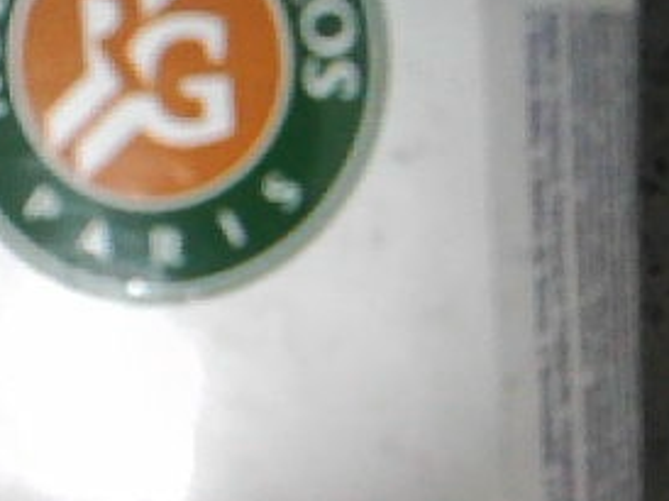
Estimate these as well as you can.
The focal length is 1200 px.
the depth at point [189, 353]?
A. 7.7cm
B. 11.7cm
A

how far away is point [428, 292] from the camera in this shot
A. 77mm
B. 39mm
A

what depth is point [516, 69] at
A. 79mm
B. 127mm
A

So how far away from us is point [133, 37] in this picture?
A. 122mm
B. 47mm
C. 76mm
C

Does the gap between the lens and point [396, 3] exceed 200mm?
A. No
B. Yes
A

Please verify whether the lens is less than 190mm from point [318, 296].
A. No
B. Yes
B

